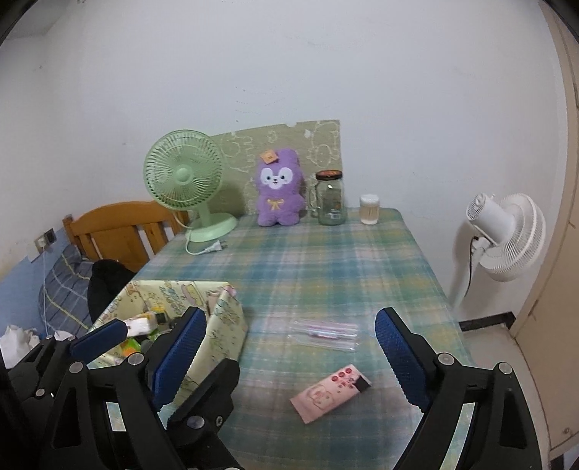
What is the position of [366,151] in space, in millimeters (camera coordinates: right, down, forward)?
(226, -250, 641)

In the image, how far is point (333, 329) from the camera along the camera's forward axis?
1.070 feet

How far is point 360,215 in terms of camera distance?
24.84 inches

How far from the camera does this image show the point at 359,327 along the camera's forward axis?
0.324m

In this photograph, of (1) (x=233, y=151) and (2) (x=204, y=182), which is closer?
(2) (x=204, y=182)

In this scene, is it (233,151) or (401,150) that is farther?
(233,151)

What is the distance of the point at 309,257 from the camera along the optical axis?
0.510 meters

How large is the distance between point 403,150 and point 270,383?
2.236ft

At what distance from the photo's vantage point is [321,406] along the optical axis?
0.214 m

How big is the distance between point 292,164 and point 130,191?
68.1cm

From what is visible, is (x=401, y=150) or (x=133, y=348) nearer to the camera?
(x=133, y=348)

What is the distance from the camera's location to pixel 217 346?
9.32 inches

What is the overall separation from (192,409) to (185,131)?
57.5 centimetres

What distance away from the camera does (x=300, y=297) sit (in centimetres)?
40.2

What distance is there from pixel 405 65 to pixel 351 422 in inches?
32.04

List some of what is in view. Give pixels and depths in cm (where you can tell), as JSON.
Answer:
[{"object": "clear plastic sleeve", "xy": [325, 333]}, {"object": "pink packet", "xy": [330, 392], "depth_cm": 22.7}]

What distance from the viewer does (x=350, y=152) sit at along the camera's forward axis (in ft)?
2.137

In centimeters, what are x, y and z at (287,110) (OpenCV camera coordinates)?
(-0.5, -36.2, 61.8)
